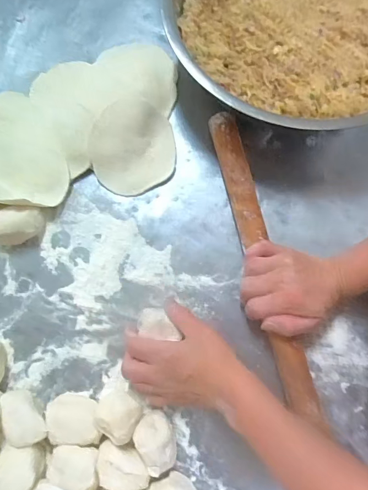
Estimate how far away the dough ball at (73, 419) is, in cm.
39.8
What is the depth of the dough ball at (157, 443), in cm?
39.5
